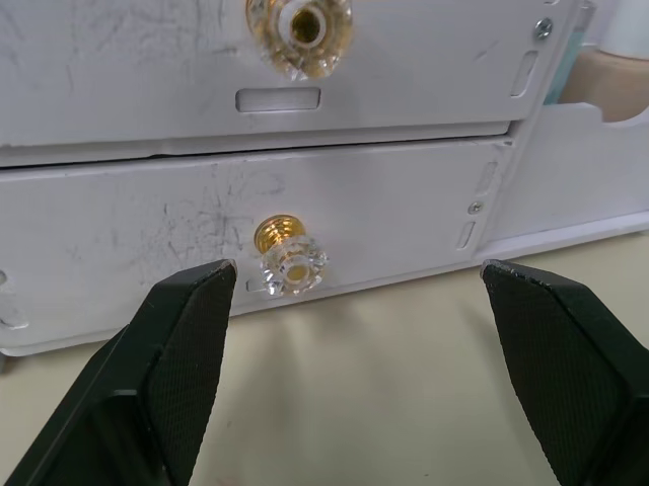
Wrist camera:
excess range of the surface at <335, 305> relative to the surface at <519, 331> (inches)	2.5
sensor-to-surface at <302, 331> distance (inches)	5.4
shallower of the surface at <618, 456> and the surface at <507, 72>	surface at <618, 456>
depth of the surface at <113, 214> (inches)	3.6
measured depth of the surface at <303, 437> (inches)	4.2
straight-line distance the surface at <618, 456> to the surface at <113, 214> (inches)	4.1
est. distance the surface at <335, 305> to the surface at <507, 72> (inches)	3.6
